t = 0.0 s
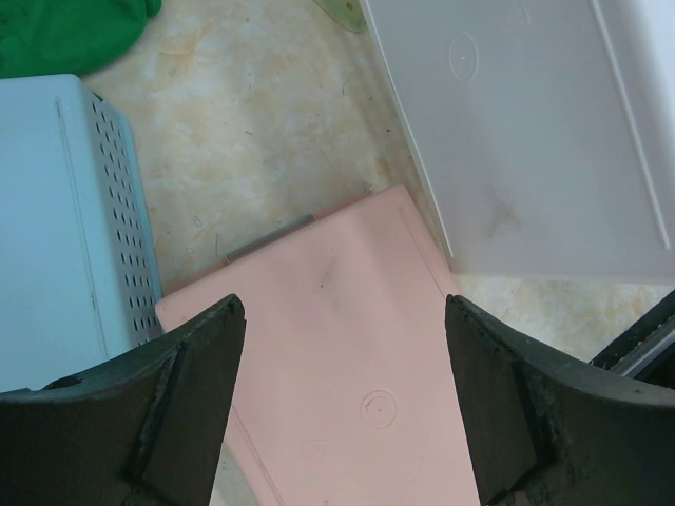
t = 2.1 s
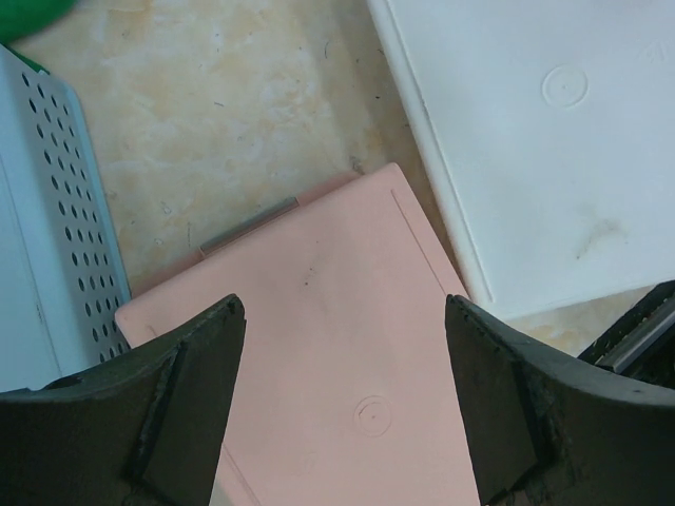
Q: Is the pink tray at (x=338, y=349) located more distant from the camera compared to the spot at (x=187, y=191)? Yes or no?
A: no
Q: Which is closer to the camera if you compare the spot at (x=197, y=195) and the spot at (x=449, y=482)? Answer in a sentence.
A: The spot at (x=449, y=482) sits closer.
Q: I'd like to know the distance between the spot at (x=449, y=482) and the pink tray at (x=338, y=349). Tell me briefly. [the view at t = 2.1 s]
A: approx 11.5 cm
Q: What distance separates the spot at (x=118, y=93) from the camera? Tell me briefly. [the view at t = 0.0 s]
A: 34.3 cm.
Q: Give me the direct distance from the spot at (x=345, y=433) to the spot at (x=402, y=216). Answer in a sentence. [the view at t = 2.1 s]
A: They're about 13.8 cm apart.
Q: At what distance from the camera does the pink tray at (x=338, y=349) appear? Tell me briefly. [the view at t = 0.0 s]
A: Approximately 27.4 cm.
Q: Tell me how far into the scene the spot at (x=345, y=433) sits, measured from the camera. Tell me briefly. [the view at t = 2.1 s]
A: About 24.6 cm from the camera.
